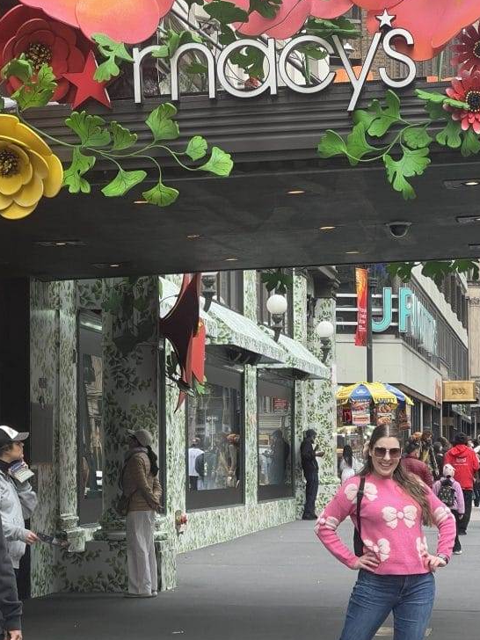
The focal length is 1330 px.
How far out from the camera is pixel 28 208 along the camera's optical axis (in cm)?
870

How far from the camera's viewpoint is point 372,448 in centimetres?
727

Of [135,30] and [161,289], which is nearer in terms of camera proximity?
[135,30]

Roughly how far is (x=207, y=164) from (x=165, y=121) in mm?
462

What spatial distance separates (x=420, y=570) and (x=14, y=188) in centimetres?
360

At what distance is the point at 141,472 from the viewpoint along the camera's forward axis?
49.7ft

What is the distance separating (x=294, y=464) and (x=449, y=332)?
137ft

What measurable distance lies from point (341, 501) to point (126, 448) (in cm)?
916

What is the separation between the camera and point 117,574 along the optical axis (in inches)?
622

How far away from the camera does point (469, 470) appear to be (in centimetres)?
2359

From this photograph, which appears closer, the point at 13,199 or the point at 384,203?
the point at 13,199

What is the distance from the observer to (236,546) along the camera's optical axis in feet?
73.8

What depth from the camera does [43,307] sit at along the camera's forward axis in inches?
619

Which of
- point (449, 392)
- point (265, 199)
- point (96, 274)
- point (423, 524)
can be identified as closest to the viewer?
point (423, 524)

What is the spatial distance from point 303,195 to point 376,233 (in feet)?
7.18

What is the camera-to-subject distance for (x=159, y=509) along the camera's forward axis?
15.5 m

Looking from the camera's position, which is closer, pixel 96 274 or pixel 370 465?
pixel 370 465

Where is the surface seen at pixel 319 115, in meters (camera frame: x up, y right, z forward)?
(1.44, 0.56, 9.35)

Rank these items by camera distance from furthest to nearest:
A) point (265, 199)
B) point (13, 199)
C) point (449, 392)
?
point (449, 392), point (265, 199), point (13, 199)

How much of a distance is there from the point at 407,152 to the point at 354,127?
0.41 meters

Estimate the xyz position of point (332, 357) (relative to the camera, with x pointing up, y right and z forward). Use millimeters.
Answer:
(-937, 2326, 33286)

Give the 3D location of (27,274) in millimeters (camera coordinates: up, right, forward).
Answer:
(512, -2403, 15058)

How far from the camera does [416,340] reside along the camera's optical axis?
5166cm
